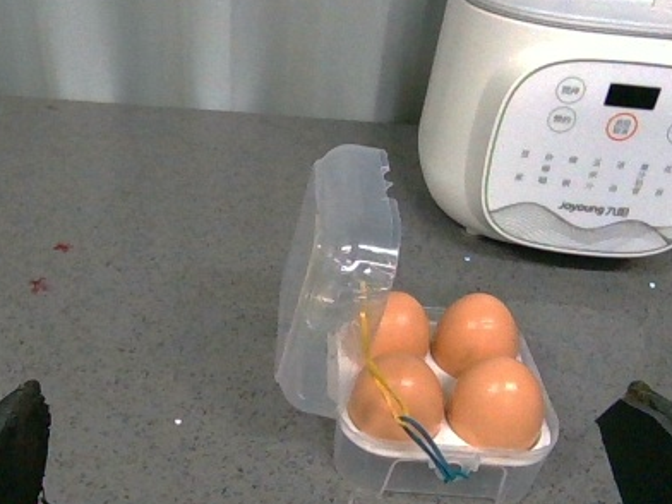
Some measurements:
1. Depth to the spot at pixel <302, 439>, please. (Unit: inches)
I'd estimate 13.2 inches.
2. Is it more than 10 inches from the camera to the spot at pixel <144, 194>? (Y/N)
Y.
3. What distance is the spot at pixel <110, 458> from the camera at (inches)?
Somewhere near 12.2 inches.
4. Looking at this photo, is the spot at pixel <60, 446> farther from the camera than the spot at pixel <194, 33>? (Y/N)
N.
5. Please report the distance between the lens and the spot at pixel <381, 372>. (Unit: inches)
Approximately 12.0 inches.
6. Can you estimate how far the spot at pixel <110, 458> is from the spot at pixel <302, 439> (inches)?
About 3.7 inches, straight-line.
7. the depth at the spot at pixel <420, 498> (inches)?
Close to 12.4 inches.
